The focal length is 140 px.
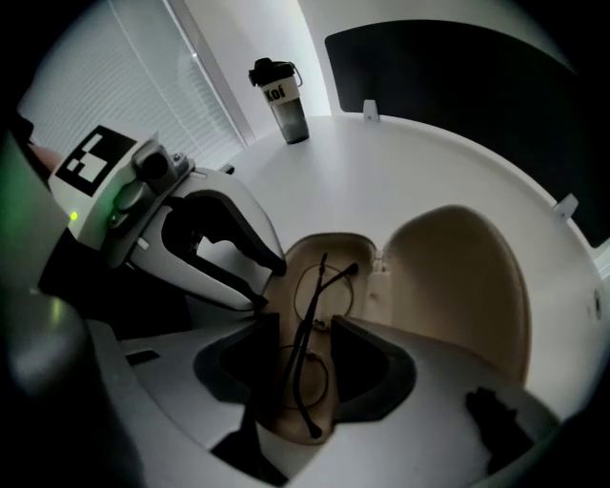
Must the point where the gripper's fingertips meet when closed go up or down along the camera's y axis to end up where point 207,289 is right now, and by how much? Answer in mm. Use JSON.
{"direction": "up", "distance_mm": 25}

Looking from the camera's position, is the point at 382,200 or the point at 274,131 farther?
the point at 274,131

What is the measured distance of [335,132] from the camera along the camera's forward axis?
12.27 inches

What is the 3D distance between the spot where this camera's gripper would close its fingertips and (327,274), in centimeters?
3.9

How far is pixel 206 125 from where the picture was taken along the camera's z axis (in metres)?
0.36

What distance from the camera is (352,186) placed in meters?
0.19

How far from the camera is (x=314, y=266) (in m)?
0.13

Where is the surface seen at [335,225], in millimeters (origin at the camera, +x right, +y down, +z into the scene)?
(34, -18, 165)

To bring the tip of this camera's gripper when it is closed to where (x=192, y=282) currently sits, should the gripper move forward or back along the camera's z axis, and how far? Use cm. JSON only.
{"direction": "back", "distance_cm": 3.7}

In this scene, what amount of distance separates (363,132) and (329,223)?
0.29 m

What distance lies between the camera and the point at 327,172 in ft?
0.73

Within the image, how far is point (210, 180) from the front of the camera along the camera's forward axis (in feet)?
0.29

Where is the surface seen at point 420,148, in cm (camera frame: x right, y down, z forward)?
(22.0, -17.9, 20.5)

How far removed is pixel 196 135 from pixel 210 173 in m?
0.53

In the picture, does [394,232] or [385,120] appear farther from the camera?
[385,120]

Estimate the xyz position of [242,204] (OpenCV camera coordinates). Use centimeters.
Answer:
(-4.3, -2.5, 9.1)

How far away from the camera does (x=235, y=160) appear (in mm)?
399

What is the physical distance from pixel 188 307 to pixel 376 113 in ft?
1.90

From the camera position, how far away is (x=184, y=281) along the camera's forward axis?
0.07 meters

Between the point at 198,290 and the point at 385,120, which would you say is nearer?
the point at 198,290

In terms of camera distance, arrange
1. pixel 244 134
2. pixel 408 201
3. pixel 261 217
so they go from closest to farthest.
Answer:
pixel 261 217
pixel 408 201
pixel 244 134

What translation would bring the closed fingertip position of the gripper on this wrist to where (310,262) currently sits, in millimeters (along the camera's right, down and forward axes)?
(10, -33, 23)

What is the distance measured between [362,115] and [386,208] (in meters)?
0.38

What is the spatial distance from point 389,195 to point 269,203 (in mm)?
174

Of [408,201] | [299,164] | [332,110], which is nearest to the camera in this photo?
[408,201]

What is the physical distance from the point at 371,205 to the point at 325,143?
0.22 metres

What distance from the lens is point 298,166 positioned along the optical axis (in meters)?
0.26
